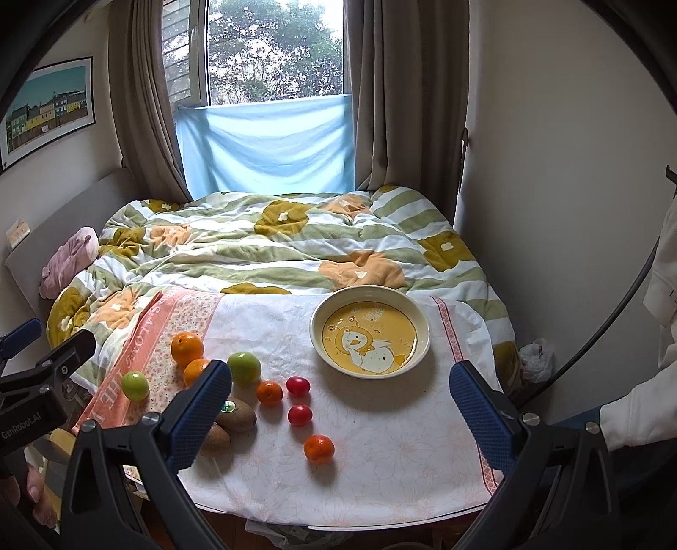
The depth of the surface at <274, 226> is 105.4 cm.
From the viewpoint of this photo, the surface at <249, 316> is 47.5 cm away.
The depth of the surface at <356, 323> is 45.6 cm.
